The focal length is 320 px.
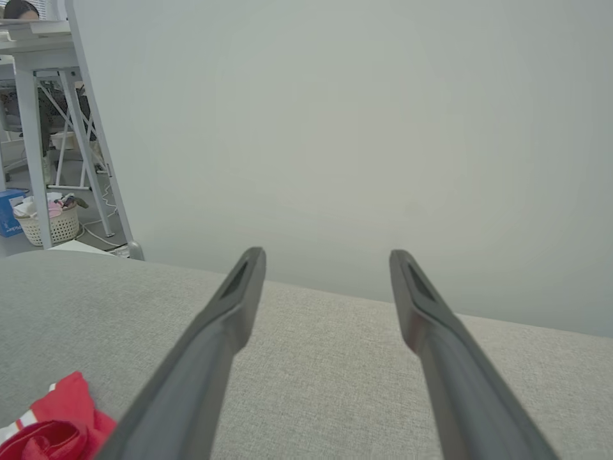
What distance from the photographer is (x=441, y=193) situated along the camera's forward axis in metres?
0.518

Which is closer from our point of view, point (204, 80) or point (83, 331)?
point (83, 331)

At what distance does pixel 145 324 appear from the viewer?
14.84 inches

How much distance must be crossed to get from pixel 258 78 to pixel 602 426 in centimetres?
63.5

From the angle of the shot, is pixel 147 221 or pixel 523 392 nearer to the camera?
pixel 523 392

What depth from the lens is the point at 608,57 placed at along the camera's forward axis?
371 mm

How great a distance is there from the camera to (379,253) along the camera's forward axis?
23.81 inches

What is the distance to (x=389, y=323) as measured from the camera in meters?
0.393

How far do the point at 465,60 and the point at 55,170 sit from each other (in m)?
2.937

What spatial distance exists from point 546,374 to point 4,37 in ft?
4.647

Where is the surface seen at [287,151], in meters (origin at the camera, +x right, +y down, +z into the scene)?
(-0.038, -0.148, 0.593)

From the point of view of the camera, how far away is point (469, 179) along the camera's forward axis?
0.493m

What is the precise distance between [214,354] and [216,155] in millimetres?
637

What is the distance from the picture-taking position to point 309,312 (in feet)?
1.329

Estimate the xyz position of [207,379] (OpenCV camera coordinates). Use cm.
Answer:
(-2.1, 3.1, 6.6)

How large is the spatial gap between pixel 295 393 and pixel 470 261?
15.96 inches

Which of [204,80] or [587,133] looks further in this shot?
[204,80]

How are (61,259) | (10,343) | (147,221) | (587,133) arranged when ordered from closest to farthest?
(10,343), (587,133), (61,259), (147,221)

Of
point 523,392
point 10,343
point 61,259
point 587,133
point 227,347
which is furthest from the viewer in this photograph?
point 61,259

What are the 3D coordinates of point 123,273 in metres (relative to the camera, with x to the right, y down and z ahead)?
(-0.290, 0.069, 0.500)

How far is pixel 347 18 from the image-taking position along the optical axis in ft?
1.530

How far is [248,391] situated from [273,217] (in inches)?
16.36

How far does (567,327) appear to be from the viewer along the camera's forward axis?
525 millimetres
